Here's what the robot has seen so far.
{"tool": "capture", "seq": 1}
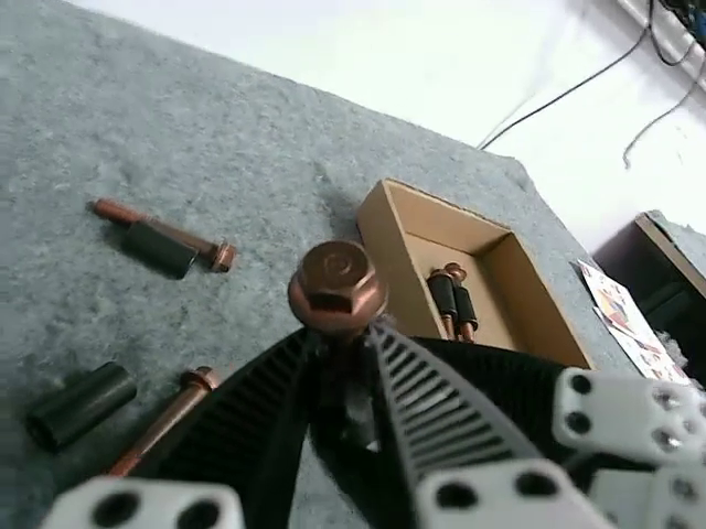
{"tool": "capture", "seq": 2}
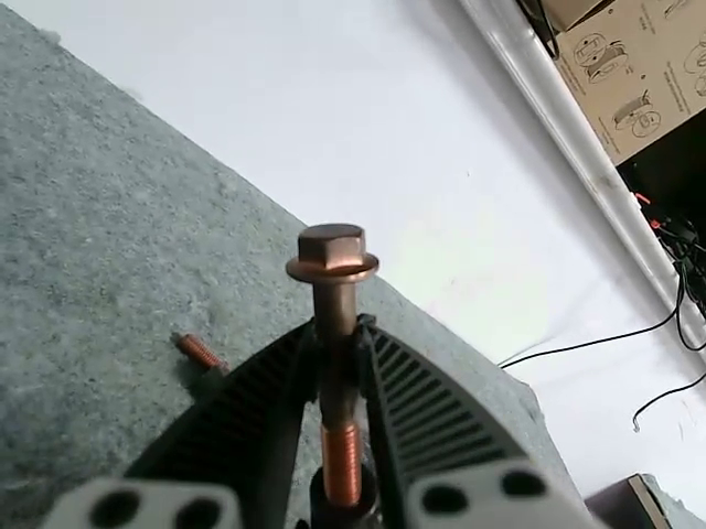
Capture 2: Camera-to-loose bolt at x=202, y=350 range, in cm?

Close to 27.1 centimetres.

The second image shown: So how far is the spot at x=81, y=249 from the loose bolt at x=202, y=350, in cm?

It's about 8.1 centimetres.

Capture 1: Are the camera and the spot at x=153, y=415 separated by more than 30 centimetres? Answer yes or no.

no

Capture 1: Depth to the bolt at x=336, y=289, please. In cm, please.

10.7 centimetres, roughly.

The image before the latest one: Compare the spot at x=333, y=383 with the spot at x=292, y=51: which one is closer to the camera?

The nearer one is the spot at x=333, y=383.

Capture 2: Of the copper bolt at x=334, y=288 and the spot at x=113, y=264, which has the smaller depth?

It's the copper bolt at x=334, y=288.

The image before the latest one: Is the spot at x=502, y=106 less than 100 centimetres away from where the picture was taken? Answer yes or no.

yes

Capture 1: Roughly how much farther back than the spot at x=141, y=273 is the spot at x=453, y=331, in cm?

Depth difference is 10.4 centimetres.

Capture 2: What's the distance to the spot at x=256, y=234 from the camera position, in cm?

Estimated at 41.3 centimetres.

